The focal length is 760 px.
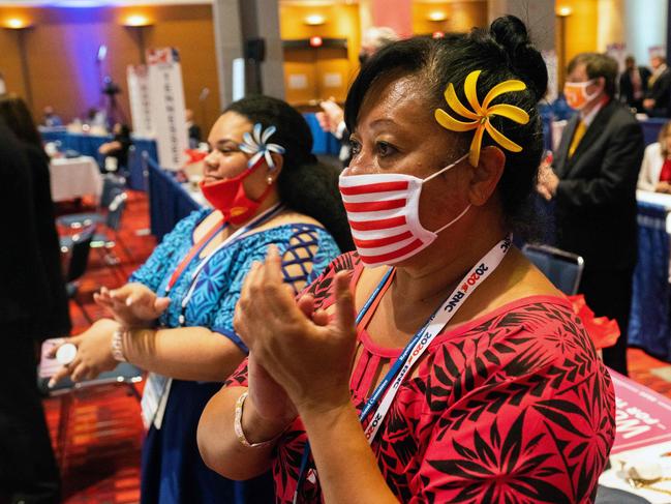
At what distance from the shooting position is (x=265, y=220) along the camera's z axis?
197 centimetres

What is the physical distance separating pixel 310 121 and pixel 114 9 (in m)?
9.70

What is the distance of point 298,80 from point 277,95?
1038cm

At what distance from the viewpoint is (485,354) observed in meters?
0.88

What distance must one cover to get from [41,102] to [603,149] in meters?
17.3

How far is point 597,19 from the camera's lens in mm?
19906

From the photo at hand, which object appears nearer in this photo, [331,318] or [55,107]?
[331,318]

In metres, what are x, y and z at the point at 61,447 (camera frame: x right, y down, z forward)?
(-1.19, 0.85, 3.30)

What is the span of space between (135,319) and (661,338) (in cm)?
330

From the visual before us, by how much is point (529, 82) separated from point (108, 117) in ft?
60.9

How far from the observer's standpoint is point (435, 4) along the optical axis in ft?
56.4

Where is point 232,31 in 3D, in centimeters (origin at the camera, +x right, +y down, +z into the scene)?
(-104, -222, 770)

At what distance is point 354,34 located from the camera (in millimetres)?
18578

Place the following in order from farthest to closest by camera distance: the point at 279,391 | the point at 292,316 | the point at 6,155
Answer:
the point at 6,155
the point at 279,391
the point at 292,316

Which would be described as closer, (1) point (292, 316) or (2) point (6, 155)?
(1) point (292, 316)

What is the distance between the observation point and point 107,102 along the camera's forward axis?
18641 mm

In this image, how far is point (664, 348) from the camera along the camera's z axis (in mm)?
4191

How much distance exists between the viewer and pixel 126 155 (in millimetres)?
11859

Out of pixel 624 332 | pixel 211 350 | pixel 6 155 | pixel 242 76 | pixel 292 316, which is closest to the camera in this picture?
pixel 292 316

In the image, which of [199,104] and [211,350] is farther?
[199,104]

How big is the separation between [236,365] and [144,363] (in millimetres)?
245

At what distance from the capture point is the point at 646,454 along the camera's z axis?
165 cm

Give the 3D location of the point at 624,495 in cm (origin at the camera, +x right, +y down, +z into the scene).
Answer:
(56, 47, 149)
